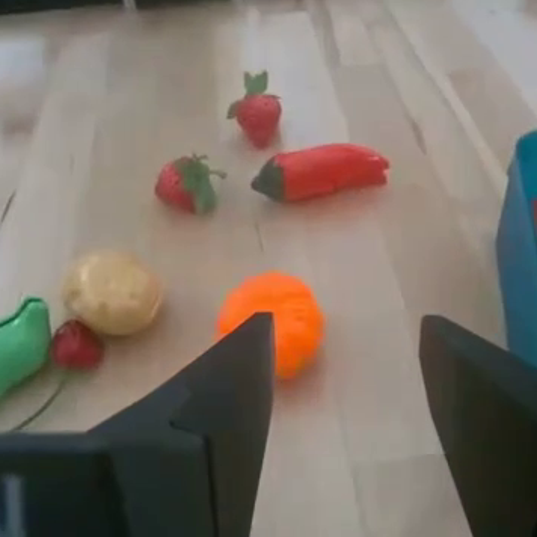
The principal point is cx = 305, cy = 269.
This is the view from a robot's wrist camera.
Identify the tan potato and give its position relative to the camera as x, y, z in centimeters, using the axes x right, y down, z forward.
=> (-9.4, 1.3, 24.0)
